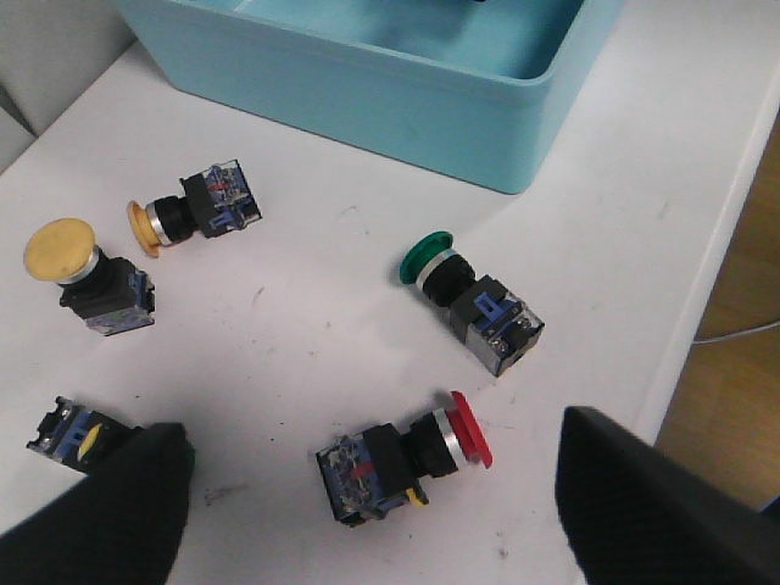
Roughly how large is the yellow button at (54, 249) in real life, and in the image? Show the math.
True size: about 3.5 cm
Edge pixels: (26, 249), (93, 249)
Apparent size = 93 - 26 = 67 px
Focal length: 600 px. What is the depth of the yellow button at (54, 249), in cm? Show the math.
Depth = focal length * true size / apparent size = 600 * 3.5 / 67 = 31.3 cm
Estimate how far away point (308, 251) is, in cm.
37.6
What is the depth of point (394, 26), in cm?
46.2
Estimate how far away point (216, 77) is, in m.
0.417
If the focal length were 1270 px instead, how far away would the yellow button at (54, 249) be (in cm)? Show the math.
Depth = focal length * true size / apparent size = 1270 * 3.5 / 67 = 66.3 cm
